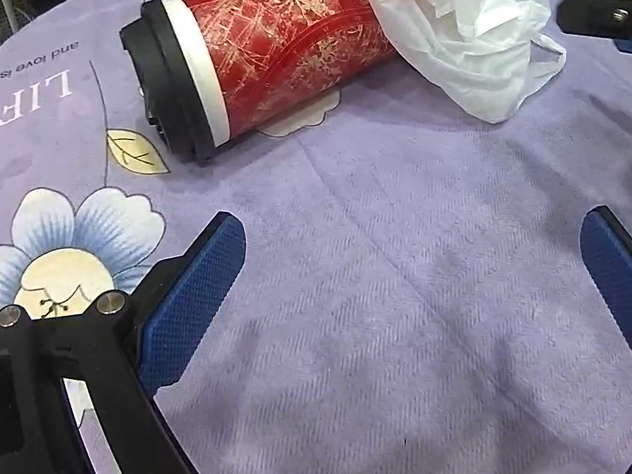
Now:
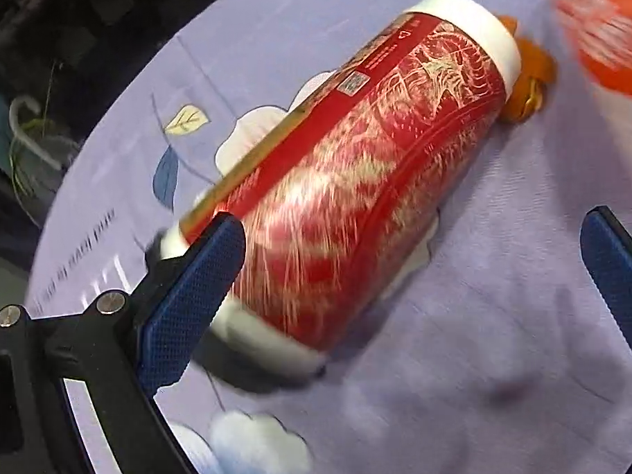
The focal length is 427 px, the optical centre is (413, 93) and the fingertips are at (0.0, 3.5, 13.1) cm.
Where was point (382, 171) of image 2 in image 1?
[325, 11]
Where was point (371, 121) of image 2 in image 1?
out of view
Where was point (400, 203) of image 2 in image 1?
[326, 38]
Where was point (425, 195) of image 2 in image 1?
[342, 49]
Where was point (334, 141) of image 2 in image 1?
out of view
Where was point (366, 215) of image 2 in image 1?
[304, 29]
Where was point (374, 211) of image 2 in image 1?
[309, 30]
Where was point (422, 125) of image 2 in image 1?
[359, 2]
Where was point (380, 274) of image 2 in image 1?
[294, 83]
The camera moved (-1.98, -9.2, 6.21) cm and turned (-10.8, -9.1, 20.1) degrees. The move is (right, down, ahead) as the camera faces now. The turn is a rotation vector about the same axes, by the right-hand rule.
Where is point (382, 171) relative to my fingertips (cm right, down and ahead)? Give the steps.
Same point in image 1: (325, 11)
Lens distortion: small
Without the rotation = (325, 11) rotated by (10.8, 9.1, -20.1) degrees = (353, -47)
Disparity in y = -47 - 171 = -218 px
Pixels from centre = -47 - 93 = -140 px
Depth = (focal length · move down - pixels from centre · move ahead) / disparity = (427 · (-9.2) - (-140) · 6.21) / (-218) = (-3928.4 - (-869.4)) / (-218) = -3059 / (-218) = 14.0 cm
Right of the camera = (x - centre x) · depth / focal length = (382 - 413) · 14.0 / 427 = -1.0 cm
Down from the camera = (y - centre y) · depth / focal length = (171 - 93) · 14.0 / 427 = 2.6 cm
From the fingertips = (right, down, depth) - fingertips = (-1.0, 2.6, 14.0) - (0.0, 3.5, 13.1) = (-1.0, -0.9, 0.9) cm
Would the fingertips close on that exact spot? maybe
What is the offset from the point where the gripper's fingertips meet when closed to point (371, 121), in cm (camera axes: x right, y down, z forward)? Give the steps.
Same point in image 1: out of view, so can't triangulate
Depth by eye ≈ 14.6 cm
Right of the camera = (x - centre x) · depth / focal length = (371 - 413) · 14.6 / 427 = -1.4 cm
Down from the camera = (y - centre y) · depth / focal length = (121 - 93) · 14.6 / 427 = 1.0 cm
From the fingertips = (right, down, depth) - fingertips = (-1.4, 1.0, 14.6) - (0.0, 3.5, 13.1) = (-1.4, -2.5, 1.5) cm
Would the fingertips close on that exact spot? no
